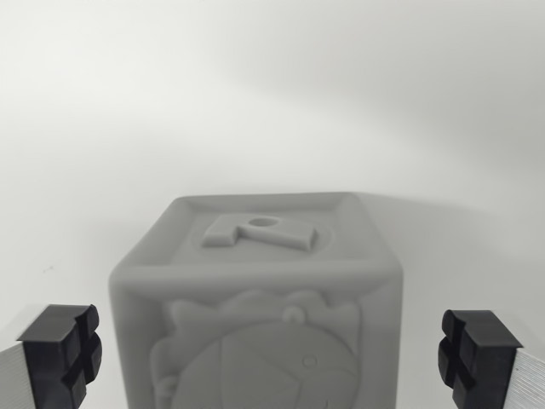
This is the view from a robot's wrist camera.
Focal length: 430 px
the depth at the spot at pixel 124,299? Somewhere near 8.1 centimetres.
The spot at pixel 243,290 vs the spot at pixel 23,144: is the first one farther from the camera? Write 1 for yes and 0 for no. 0
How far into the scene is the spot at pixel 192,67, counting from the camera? I'd say 11.9 centimetres.
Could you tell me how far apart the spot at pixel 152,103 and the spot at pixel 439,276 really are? Estimated: 10.2 centimetres.
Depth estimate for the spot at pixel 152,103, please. Depth: 12.2 centimetres.
